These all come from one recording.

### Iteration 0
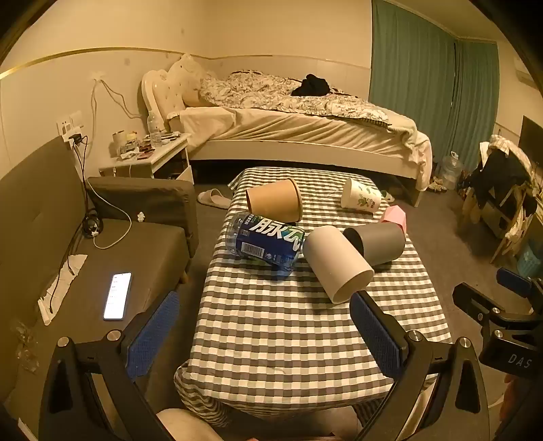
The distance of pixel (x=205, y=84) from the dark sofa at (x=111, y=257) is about 1475 mm.
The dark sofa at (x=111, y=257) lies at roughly 582 mm from the camera.
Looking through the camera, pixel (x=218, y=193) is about 1402 mm away.
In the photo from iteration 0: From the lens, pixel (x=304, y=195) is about 491 mm away.

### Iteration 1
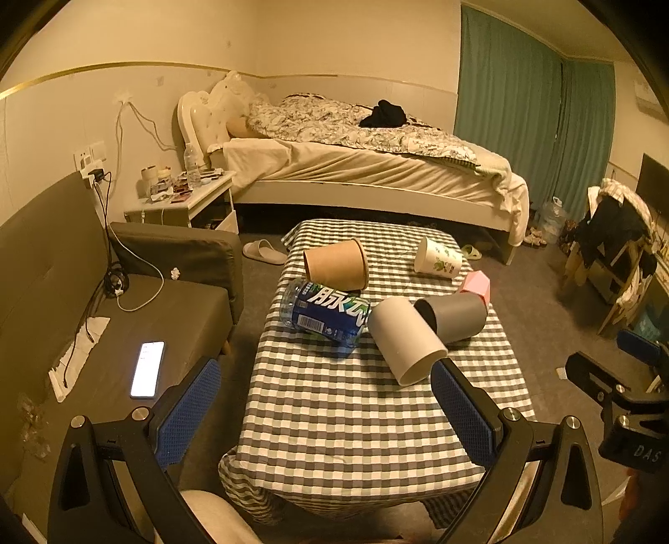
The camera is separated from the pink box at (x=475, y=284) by 365 mm.
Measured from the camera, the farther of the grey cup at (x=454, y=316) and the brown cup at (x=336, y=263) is the brown cup.
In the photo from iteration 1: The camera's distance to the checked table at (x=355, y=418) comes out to 266 mm.
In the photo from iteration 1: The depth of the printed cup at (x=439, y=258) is 437 mm.
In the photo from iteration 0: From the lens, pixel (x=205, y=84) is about 1321 mm away.
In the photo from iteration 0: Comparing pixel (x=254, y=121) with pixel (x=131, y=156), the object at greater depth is pixel (x=254, y=121).
